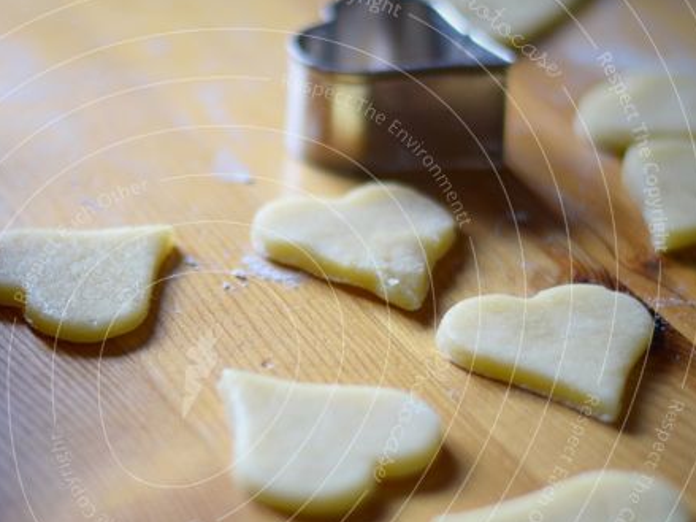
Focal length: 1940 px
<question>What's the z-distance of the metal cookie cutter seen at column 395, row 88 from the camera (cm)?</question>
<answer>Roughly 53.4 centimeters</answer>
